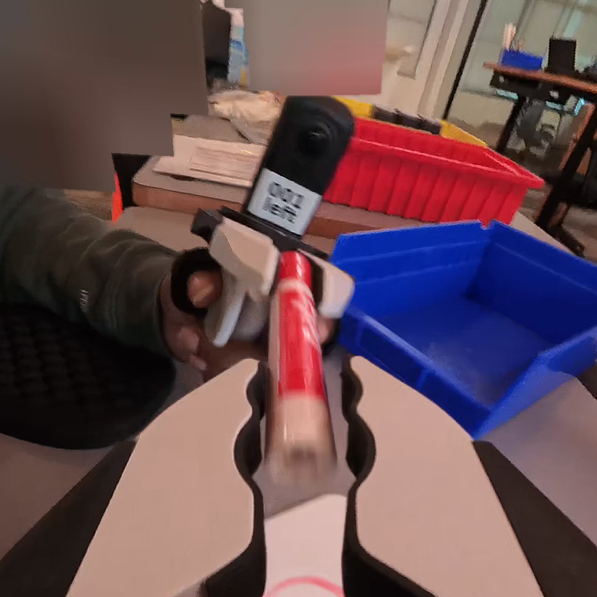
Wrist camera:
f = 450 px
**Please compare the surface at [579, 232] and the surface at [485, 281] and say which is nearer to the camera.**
The surface at [485, 281]

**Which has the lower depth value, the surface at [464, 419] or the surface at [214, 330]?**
The surface at [214, 330]

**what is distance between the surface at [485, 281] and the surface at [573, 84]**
288 cm

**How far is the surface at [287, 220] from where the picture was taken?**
32 cm

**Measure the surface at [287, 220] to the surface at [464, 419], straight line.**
20 cm

